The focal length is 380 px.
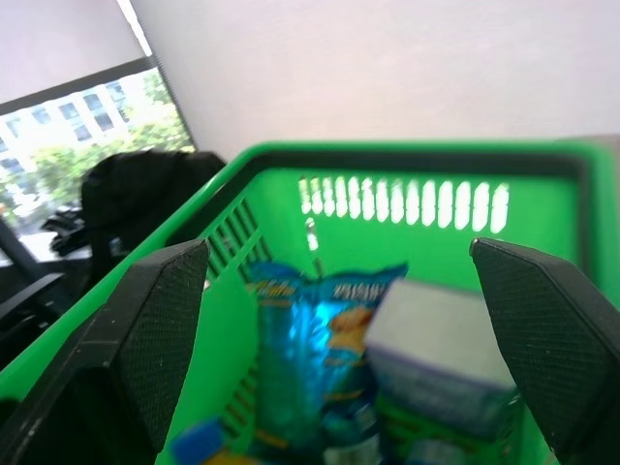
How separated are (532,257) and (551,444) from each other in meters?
0.036

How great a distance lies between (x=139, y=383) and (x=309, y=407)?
239 millimetres

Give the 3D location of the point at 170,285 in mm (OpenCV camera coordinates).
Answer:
(-29, 10, 79)

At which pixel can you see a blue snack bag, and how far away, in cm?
[315, 329], 31.5 cm

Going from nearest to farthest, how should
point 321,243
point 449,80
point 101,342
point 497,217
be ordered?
point 101,342 → point 497,217 → point 321,243 → point 449,80

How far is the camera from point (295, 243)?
1.272 ft

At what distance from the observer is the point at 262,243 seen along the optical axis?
367 mm

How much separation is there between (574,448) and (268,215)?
1.039ft

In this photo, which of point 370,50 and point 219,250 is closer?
point 219,250

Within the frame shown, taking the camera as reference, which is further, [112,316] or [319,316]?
[319,316]

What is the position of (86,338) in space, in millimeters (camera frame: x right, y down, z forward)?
(-36, 17, 61)

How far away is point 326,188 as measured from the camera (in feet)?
1.094

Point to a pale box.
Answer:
(437, 358)

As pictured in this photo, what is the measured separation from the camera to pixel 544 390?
74 mm

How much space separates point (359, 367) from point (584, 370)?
0.235 metres

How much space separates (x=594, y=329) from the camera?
0.199 feet

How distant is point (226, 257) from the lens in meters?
0.329

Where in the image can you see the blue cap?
(199,441)

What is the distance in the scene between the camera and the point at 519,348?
8.2 cm

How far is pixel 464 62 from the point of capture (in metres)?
0.631
